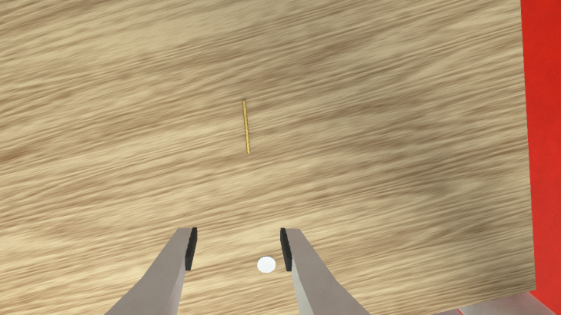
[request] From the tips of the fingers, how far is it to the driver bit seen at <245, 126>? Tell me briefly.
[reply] About 28.6 cm.
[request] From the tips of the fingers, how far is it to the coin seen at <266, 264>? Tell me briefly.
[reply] About 34.0 cm.
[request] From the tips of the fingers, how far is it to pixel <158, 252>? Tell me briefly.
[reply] About 34.3 cm.
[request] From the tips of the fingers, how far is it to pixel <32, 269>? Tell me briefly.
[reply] About 41.7 cm.
